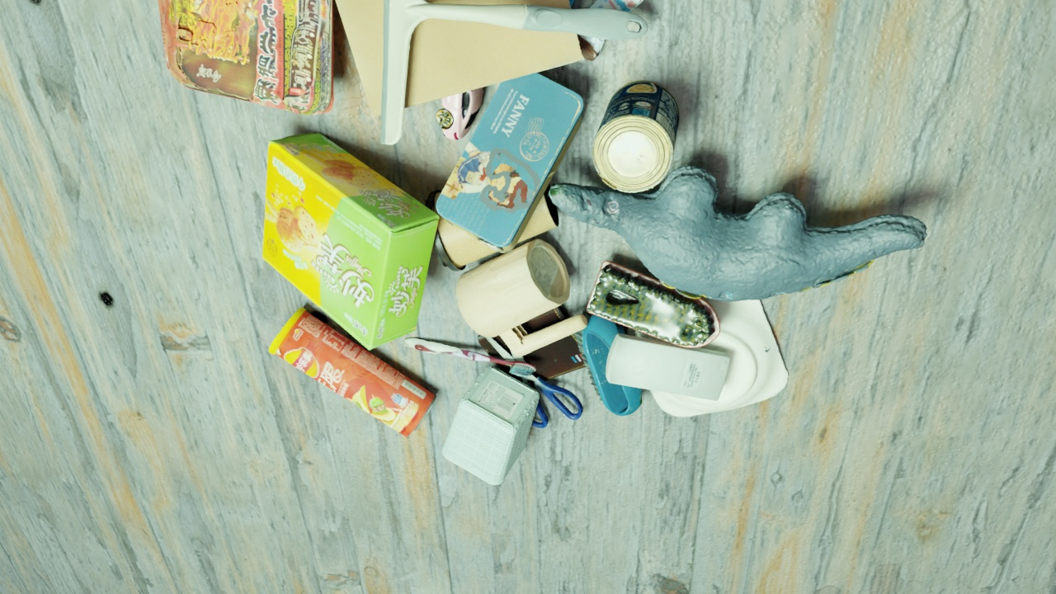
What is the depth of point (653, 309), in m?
0.801
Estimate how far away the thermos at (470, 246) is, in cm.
82.6
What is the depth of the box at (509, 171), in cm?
75.4
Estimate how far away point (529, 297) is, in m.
0.819
